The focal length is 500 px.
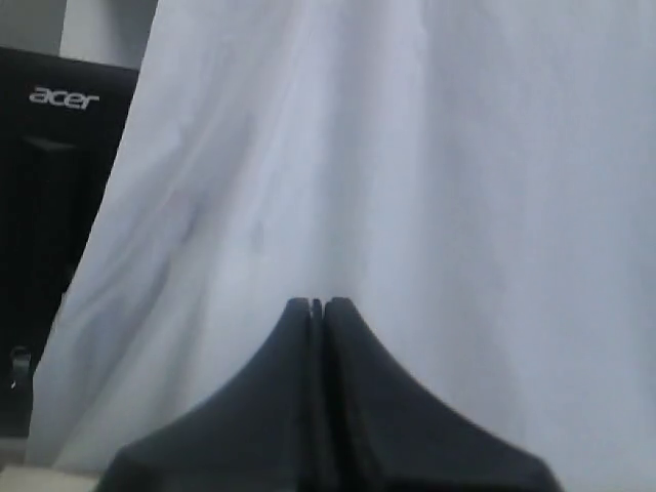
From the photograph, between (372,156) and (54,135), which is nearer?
(372,156)

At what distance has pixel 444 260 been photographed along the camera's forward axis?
676 mm

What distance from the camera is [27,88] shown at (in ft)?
2.484

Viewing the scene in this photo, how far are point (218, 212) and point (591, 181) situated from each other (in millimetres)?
494

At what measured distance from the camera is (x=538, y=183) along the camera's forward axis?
2.225 ft

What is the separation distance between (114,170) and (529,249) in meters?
0.538

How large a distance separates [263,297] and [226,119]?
0.743 ft

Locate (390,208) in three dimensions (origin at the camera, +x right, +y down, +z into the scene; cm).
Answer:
(8.3, -1.9, 65.7)

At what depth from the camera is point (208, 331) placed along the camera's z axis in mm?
619

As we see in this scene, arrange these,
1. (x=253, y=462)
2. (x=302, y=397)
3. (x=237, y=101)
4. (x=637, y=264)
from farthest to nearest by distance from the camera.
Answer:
(x=637, y=264) → (x=237, y=101) → (x=302, y=397) → (x=253, y=462)

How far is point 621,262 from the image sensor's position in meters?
0.689

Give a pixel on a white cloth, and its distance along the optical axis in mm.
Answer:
(410, 154), 660 mm

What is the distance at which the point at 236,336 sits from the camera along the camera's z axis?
0.627 metres

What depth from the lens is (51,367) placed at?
629 mm

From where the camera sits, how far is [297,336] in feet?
0.307

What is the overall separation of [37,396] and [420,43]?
2.149 ft

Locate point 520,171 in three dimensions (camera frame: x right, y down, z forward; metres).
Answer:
(0.258, -0.069, 0.675)

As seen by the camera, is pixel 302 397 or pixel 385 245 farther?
pixel 385 245
